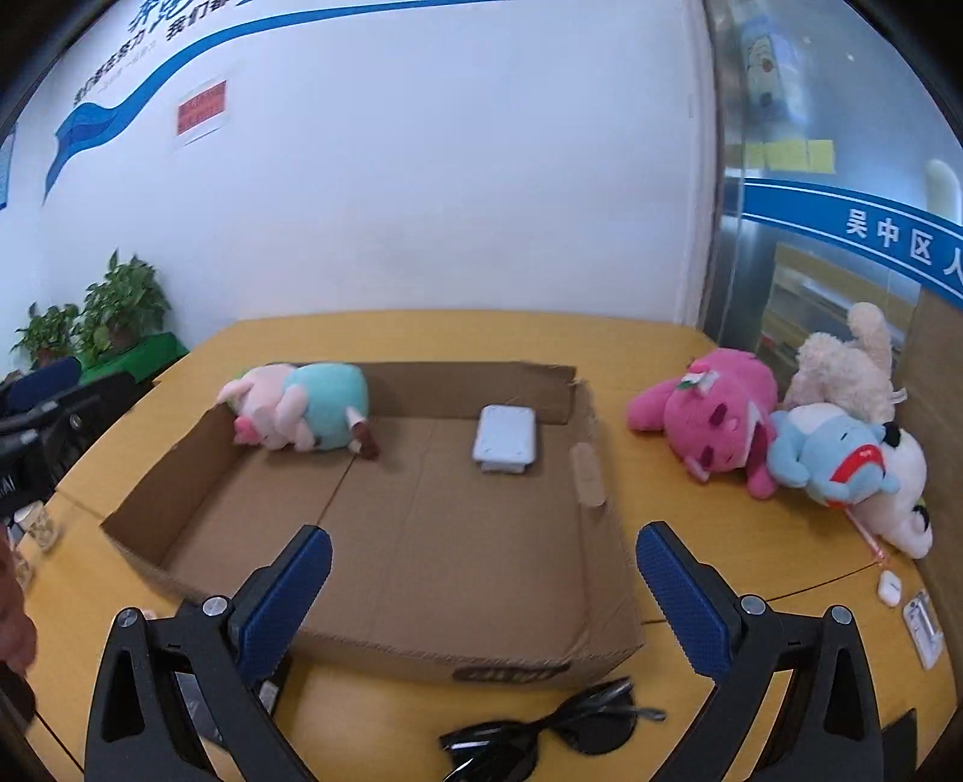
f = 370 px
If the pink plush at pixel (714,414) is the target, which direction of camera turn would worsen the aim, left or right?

left

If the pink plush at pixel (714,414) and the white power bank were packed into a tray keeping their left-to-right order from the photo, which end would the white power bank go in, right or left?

left

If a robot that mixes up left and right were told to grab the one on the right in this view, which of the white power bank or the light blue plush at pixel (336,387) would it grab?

the light blue plush

